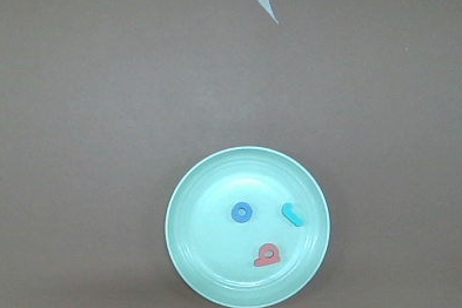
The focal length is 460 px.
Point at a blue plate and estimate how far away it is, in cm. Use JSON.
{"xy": [247, 220], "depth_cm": 56.6}
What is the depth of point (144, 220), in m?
0.577
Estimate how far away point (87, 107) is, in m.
0.566
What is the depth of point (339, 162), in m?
0.565
